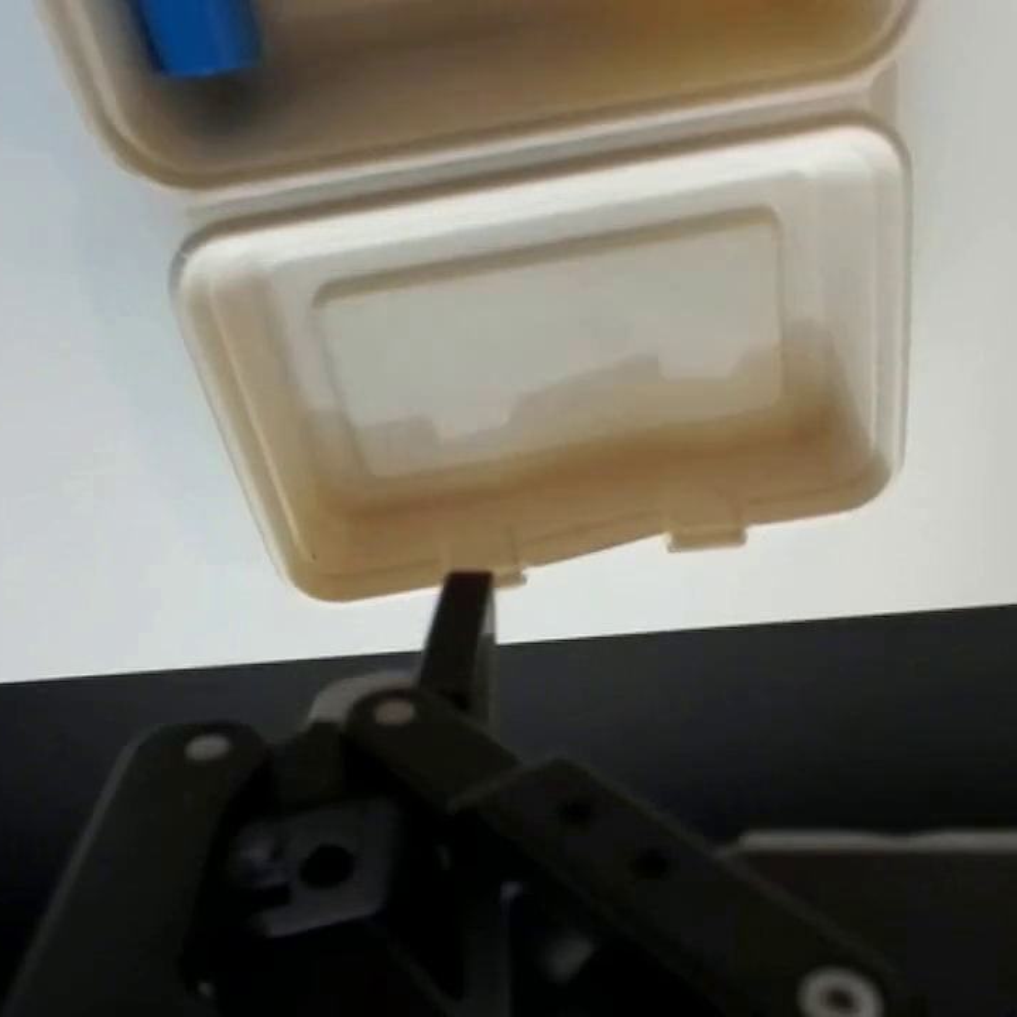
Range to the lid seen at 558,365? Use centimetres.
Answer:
37.9cm
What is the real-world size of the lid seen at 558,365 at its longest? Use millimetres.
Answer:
230mm
